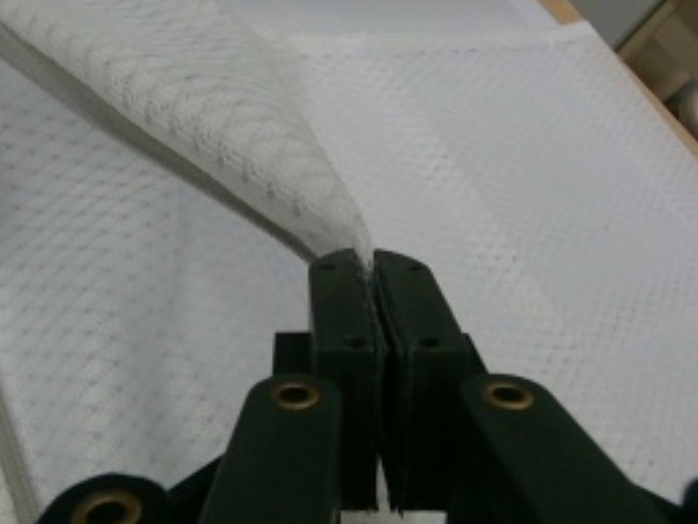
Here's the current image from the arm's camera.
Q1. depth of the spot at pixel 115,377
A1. 16.2 centimetres.

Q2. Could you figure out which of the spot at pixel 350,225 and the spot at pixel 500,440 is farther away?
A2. The spot at pixel 350,225.

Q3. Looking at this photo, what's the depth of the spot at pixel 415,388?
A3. 7.6 centimetres.

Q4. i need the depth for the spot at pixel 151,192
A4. 18.8 centimetres.

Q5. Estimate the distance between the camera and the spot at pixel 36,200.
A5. 17.4 centimetres.

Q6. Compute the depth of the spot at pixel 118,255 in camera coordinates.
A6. 17.7 centimetres.

